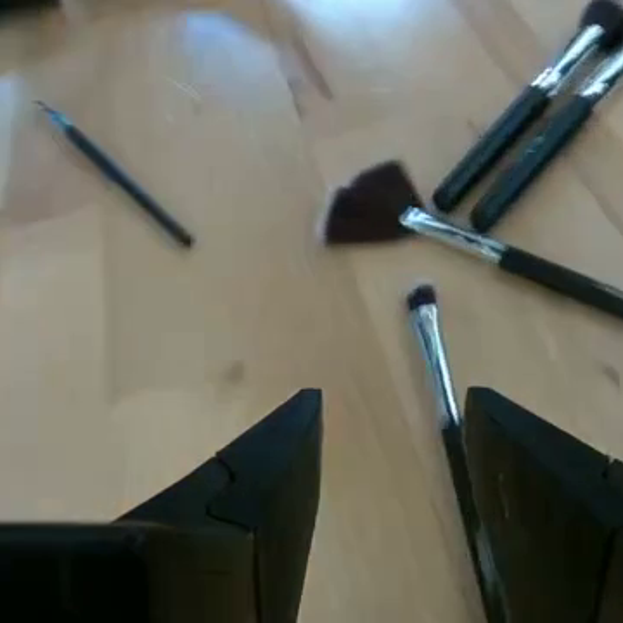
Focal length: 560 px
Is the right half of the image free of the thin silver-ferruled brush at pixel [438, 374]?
no

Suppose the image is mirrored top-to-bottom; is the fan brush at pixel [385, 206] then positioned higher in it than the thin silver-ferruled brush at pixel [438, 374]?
no

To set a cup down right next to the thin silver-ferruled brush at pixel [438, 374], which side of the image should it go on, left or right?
right

